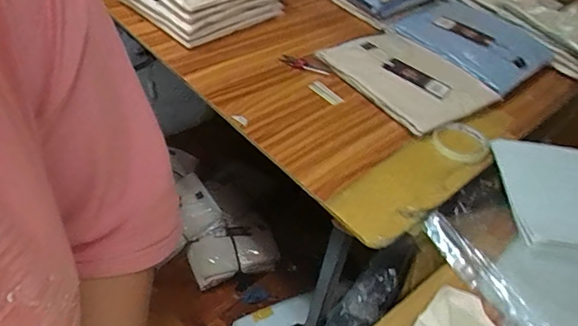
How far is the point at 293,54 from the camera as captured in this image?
2.741 ft

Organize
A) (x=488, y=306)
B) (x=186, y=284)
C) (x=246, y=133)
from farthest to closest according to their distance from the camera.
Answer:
1. (x=186, y=284)
2. (x=246, y=133)
3. (x=488, y=306)

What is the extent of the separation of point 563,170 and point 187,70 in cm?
59.7

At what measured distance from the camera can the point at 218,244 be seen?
148.8 centimetres

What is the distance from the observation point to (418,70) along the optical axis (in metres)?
0.803

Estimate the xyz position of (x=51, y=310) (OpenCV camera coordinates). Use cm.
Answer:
(-10.1, 6.3, 19.3)

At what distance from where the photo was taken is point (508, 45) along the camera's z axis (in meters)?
0.901

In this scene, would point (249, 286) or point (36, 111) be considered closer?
point (36, 111)

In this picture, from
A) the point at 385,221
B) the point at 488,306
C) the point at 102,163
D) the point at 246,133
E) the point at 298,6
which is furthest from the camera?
the point at 298,6

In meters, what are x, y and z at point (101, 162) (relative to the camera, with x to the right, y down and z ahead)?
(-0.108, -0.001, 0.262)

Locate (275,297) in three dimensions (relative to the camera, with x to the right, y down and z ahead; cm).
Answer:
(-4.6, 43.8, 147.6)

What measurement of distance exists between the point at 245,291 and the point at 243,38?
901 millimetres

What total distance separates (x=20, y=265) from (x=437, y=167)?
1.893 ft

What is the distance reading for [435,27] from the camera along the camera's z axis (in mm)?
918

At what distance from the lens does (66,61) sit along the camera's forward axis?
8.14 inches

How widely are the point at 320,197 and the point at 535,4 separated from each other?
75.0 centimetres

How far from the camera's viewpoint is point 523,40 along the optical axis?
922mm

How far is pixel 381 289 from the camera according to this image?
0.683m

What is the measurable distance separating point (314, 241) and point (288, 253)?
0.107m

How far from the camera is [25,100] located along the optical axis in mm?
191

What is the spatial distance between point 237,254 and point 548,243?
3.454 ft

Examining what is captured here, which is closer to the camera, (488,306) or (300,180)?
(488,306)

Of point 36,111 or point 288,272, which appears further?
point 288,272
